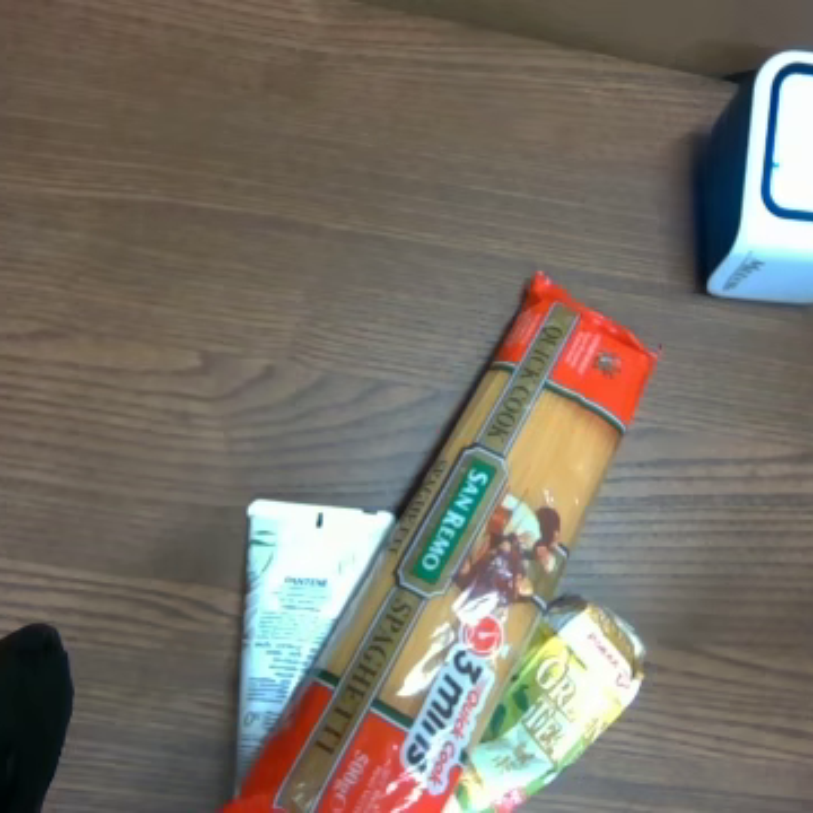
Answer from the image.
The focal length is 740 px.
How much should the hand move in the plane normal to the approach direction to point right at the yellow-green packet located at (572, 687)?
It's 2.3 in to the right and 7.7 in down.
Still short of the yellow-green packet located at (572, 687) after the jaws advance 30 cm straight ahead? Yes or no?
no
